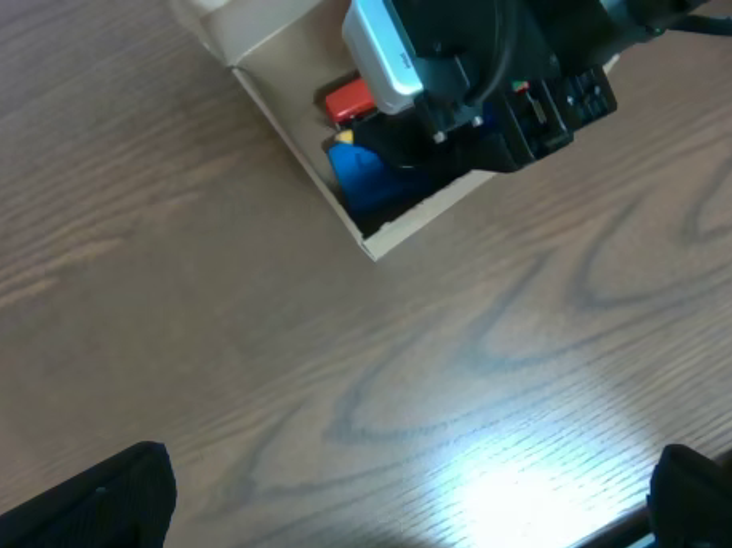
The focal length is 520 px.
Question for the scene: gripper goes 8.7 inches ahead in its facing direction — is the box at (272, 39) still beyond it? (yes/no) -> yes
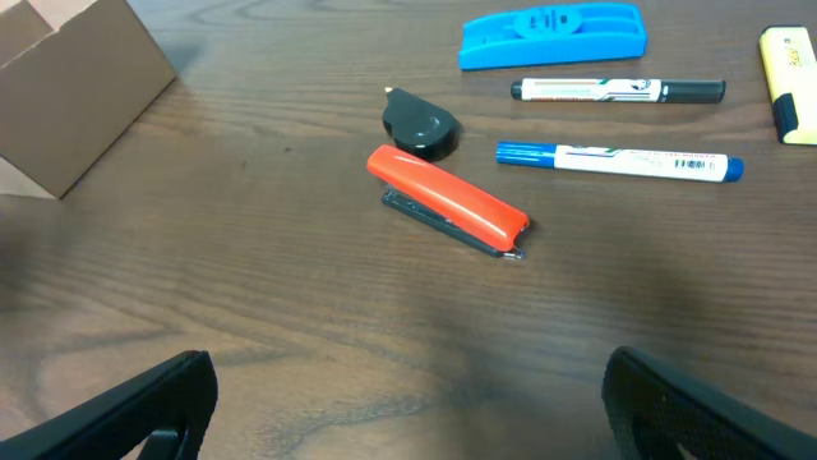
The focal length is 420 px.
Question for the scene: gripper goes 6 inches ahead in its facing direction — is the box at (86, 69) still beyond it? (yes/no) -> yes
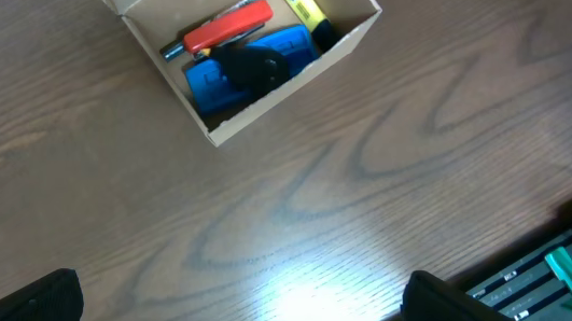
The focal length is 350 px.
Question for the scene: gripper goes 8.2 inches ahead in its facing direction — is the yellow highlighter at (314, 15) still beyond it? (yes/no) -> yes
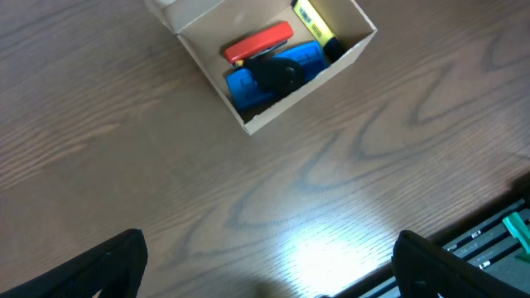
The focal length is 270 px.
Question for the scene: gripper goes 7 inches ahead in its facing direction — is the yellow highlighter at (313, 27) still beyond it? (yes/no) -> yes
